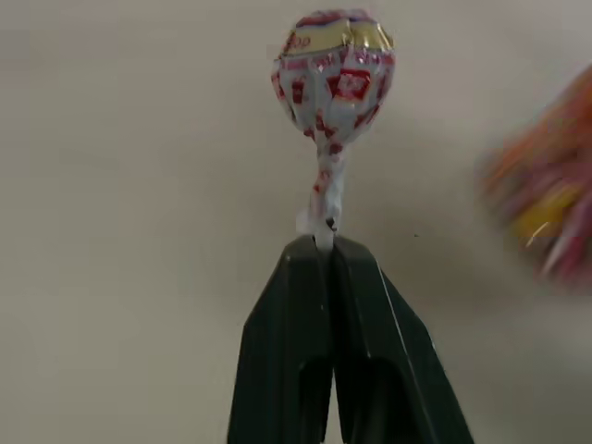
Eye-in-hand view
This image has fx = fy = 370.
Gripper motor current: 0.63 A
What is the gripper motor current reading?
The gripper motor current is 0.63 A.
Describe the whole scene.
Two dark gripper fingers reach up from the bottom of the photo, with their tips at the stick of a lollipop in a white, red and yellow wrapper. Behind it is a plain, pale surface. At the right edge there is a blurry object with orange, pink and yellow colours, partly out of view.
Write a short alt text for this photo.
A wrapped lollipop at the tips of a dark gripper, above a plain pale surface.
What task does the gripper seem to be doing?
Picking up or holding a lollipop
Depth to the spot at column 367, row 82, please. Use a full sentence.
The distance between the lens and the spot at column 367, row 82 is 86 mm.
